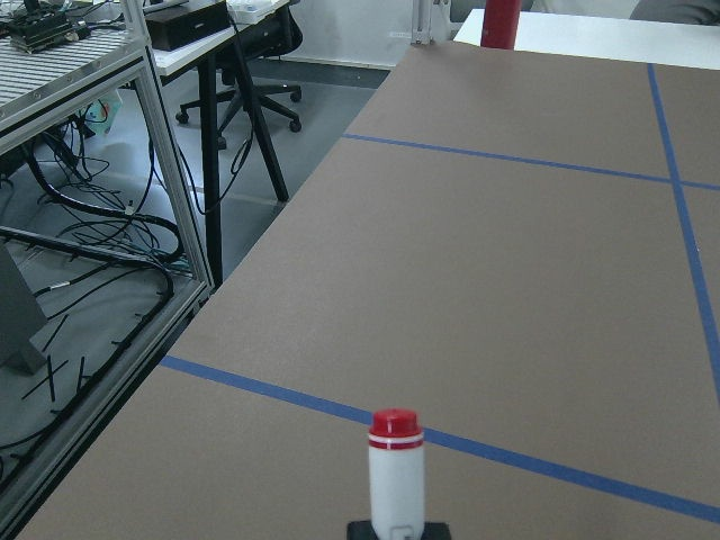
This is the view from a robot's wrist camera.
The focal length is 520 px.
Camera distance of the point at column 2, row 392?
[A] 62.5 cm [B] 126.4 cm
B
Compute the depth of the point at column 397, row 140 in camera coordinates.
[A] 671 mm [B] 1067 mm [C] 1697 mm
A
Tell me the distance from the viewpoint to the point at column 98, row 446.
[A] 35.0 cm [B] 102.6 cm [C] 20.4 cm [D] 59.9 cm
A
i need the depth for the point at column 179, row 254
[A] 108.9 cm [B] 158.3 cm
B
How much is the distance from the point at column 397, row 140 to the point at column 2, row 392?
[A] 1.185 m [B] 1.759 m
A
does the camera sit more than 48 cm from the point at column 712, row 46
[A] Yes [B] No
A
